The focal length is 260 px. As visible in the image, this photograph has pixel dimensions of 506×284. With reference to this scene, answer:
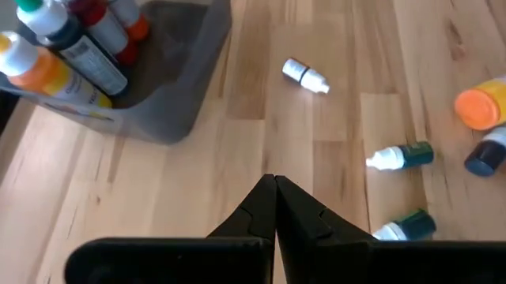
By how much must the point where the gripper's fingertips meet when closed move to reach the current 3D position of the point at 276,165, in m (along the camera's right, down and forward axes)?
(0.010, -0.001, 0.115)

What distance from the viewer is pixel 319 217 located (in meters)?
0.069

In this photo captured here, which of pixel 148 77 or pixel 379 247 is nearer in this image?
pixel 379 247

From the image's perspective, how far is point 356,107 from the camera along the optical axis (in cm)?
23.7

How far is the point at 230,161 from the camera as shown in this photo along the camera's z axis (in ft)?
0.755

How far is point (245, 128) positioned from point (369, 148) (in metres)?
0.111

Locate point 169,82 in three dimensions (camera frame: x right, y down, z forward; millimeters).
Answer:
(-90, -64, 267)

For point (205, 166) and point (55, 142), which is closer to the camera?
point (205, 166)

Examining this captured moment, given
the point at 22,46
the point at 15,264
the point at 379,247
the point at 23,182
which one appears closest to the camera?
the point at 379,247

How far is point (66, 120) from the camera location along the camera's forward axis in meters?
0.266

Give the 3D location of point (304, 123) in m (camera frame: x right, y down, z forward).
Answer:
(0.046, -0.019, 0.237)

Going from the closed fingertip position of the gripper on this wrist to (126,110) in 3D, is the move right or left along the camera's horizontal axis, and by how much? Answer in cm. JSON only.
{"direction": "left", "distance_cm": 9.5}

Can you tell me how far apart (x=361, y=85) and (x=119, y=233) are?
25.6cm

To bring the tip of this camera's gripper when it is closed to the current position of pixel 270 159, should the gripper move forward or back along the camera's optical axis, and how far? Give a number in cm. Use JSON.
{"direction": "forward", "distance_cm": 11.7}

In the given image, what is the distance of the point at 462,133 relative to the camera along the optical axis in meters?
0.217

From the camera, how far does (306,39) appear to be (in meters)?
0.274

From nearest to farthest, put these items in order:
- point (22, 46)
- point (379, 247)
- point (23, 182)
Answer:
point (379, 247)
point (22, 46)
point (23, 182)

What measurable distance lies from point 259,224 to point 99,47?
0.788 feet

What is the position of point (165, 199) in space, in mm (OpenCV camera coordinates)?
(-77, 48, 222)

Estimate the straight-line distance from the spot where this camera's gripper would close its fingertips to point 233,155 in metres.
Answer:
0.126

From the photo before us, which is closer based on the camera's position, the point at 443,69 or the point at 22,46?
the point at 22,46

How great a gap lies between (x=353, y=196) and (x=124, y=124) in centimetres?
19.1

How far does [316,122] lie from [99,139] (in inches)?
8.39

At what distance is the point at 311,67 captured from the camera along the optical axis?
25.9cm

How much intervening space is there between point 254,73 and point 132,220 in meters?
0.180

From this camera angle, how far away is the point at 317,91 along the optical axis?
24.1 centimetres

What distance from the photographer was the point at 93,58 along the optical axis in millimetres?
218
